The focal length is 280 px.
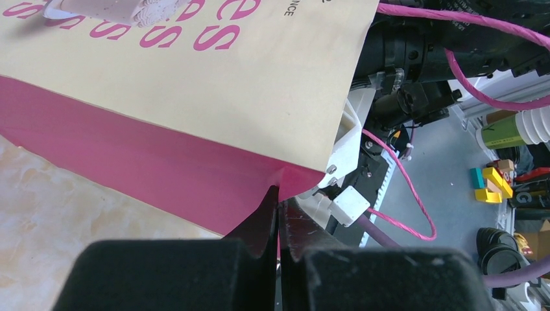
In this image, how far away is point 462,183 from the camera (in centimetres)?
66.0

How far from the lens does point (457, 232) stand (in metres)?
0.60

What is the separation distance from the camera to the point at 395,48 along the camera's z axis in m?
0.18

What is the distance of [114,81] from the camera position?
0.13 m

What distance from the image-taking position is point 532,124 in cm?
65.7

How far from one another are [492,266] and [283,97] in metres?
0.70

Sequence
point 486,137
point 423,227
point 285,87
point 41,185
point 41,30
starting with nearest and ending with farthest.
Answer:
1. point 285,87
2. point 41,30
3. point 41,185
4. point 423,227
5. point 486,137

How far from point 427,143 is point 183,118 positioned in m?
0.63

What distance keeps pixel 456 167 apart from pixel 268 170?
0.71 metres

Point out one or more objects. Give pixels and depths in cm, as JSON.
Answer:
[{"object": "bag", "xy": [194, 97], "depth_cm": 11.4}]

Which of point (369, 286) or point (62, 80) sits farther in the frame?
point (62, 80)

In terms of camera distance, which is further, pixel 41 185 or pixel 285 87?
pixel 41 185

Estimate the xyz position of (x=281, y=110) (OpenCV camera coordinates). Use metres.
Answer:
(0.001, -0.017, 0.103)

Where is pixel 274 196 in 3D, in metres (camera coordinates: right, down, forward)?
(-0.002, 0.017, 0.119)

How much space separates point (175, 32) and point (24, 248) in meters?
0.24

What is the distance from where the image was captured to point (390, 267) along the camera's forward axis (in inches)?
1.24

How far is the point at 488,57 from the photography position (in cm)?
17.2

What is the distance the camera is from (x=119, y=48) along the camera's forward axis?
13.7 centimetres
